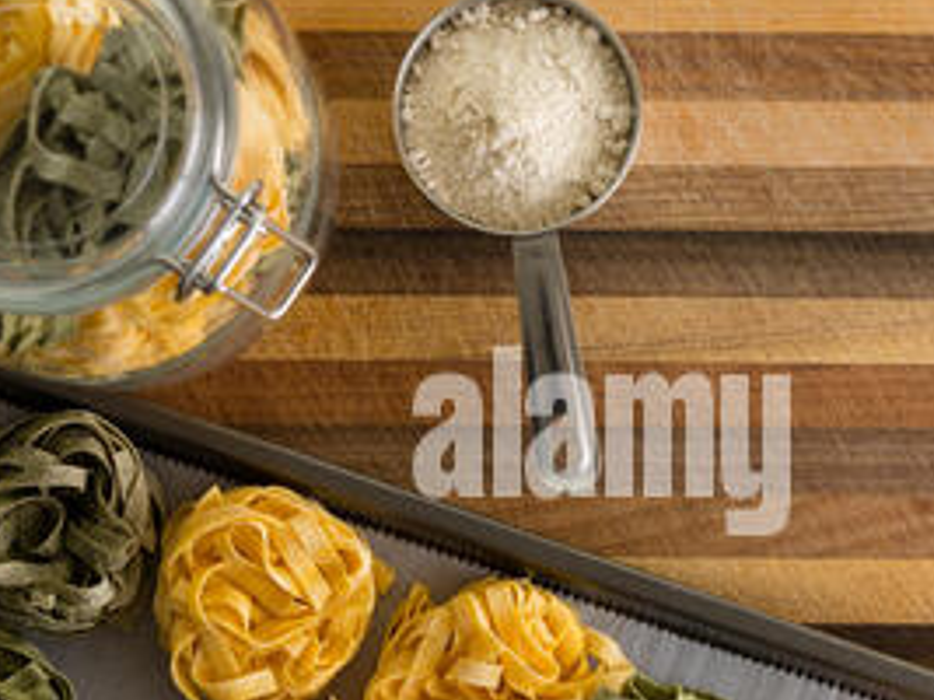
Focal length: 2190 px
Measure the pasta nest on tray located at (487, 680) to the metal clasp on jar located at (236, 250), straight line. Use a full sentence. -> The 3D distance between the pasta nest on tray located at (487, 680) and the metal clasp on jar located at (236, 250) comes to 14.7 cm.
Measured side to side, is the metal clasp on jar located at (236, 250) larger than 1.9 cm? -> yep
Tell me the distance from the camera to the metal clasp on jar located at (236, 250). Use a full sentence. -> Seen from the camera, the metal clasp on jar located at (236, 250) lies at a depth of 60.6 cm.
